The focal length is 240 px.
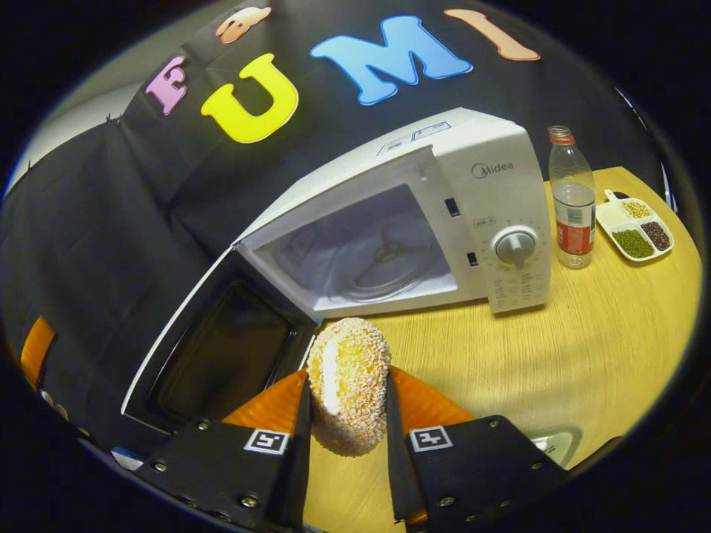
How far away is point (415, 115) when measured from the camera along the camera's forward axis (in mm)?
473

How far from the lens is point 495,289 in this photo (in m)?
0.244

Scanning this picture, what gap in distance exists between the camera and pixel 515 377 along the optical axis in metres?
0.202

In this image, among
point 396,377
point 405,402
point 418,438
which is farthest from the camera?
point 396,377

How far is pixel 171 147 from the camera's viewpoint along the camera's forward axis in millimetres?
566

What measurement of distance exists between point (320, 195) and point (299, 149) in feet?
1.618

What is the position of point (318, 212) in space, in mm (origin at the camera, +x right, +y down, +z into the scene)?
(-40, -67, 254)

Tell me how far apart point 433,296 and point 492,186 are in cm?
19.9

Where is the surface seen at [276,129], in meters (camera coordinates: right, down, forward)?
(-0.226, -0.460, 0.561)

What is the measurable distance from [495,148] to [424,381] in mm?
300

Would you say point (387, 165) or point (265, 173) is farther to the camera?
point (265, 173)

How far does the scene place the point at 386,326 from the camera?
37.2cm

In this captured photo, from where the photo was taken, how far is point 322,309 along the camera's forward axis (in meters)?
0.409

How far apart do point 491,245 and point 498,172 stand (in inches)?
3.33

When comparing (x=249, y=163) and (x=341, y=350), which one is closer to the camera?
(x=341, y=350)

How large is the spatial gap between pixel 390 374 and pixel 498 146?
0.632 feet

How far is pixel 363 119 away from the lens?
513mm

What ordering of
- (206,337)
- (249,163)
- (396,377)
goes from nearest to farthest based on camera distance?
(396,377) < (206,337) < (249,163)

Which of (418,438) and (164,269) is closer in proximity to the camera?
(418,438)

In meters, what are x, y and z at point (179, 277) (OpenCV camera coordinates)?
(-0.736, 0.047, 0.800)

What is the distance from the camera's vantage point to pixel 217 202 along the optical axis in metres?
0.705

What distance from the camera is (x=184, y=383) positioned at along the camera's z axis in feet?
0.683

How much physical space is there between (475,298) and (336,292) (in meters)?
0.229
